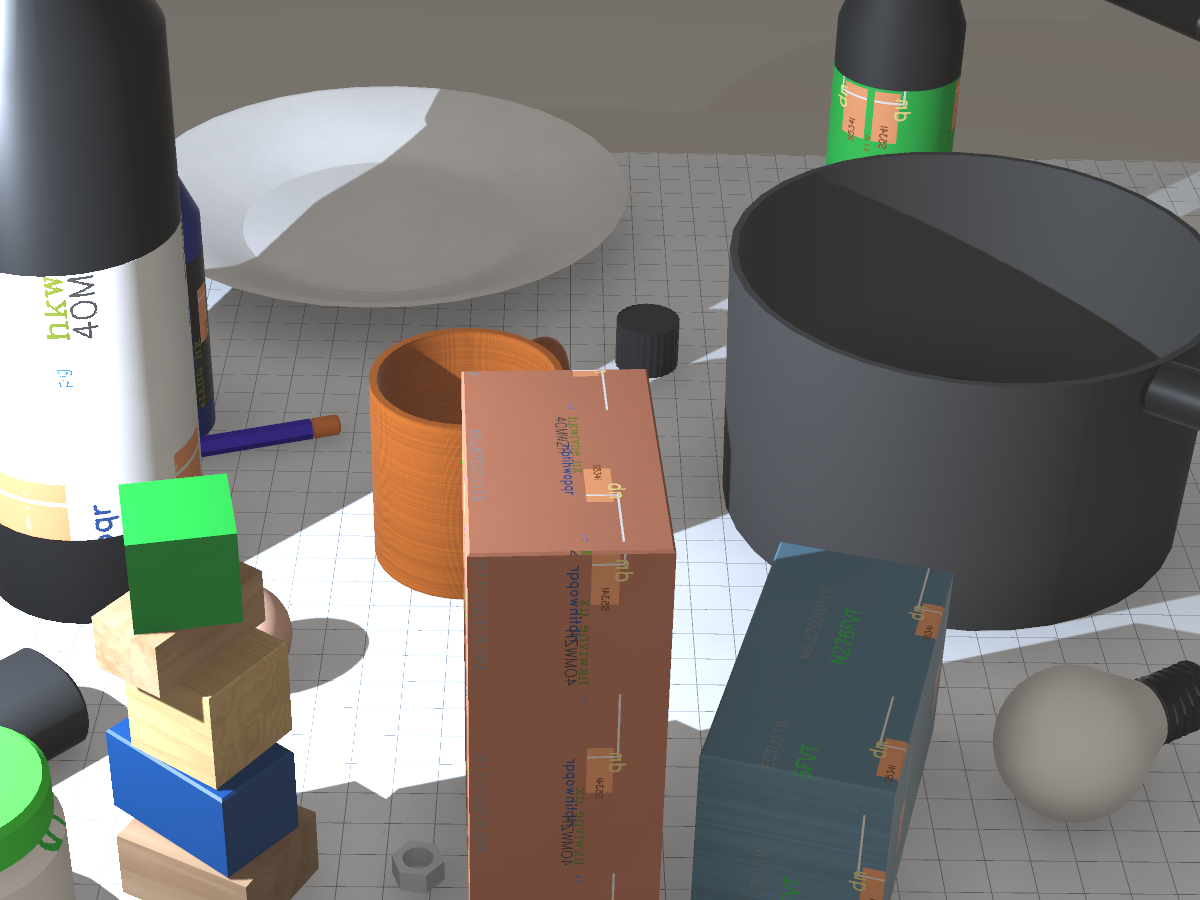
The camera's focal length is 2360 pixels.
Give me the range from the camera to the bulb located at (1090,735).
around 0.808 m
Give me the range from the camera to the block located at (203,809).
around 0.761 m
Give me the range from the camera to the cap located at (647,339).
around 1.081 m
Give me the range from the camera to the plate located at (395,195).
around 1.234 m
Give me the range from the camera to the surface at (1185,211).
around 1.249 m
